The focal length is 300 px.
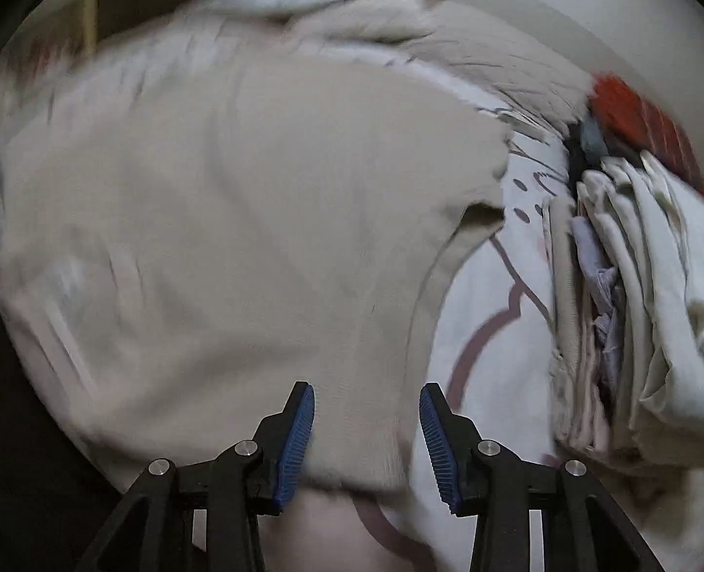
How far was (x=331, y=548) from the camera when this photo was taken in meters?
0.10

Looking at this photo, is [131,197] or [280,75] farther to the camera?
[280,75]

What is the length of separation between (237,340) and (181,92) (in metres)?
0.41

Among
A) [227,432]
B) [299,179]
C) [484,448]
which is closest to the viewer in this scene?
[484,448]

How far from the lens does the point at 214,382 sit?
0.14m

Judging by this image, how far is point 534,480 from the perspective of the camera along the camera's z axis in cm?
5.6

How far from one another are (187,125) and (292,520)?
374mm

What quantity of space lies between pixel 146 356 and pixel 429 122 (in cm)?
42.7

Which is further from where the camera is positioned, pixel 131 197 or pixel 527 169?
pixel 527 169

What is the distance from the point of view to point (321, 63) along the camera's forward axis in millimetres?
461

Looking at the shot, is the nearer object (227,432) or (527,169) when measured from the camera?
(227,432)

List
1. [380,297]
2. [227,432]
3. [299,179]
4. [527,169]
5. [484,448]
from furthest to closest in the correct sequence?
[527,169] > [299,179] > [380,297] > [227,432] > [484,448]

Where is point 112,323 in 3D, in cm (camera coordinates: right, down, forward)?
(-14.9, 1.9, 14.3)

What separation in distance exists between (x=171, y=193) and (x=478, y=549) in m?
0.28

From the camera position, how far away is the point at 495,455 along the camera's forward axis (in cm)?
6.4

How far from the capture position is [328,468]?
122mm

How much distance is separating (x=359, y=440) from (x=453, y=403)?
2.36 inches

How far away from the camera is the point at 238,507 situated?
49 millimetres

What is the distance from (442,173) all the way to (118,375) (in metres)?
0.33

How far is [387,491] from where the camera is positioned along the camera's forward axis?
0.12 metres

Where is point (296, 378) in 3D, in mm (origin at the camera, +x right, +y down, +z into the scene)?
(-29, 47, 148)

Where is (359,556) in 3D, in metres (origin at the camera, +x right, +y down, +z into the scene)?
(0.001, 0.130, 0.102)

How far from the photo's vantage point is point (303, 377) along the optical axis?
0.15 metres
